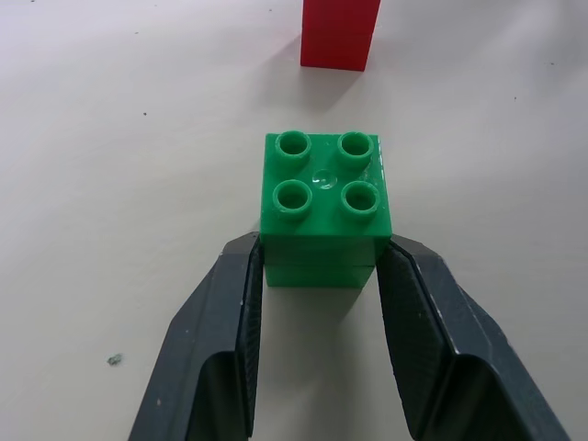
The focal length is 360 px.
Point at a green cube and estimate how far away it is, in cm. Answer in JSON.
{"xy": [325, 211], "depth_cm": 8.3}
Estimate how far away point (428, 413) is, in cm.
6.4
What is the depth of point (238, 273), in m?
0.072
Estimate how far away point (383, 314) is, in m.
0.089
